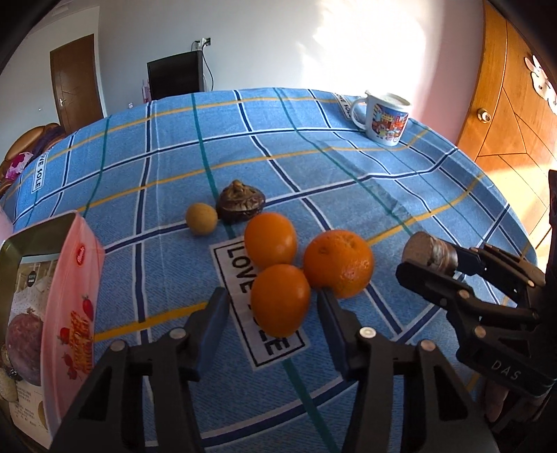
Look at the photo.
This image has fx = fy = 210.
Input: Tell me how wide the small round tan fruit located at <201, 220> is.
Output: About 0.026 m
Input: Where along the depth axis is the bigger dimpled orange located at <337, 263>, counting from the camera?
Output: About 0.118 m
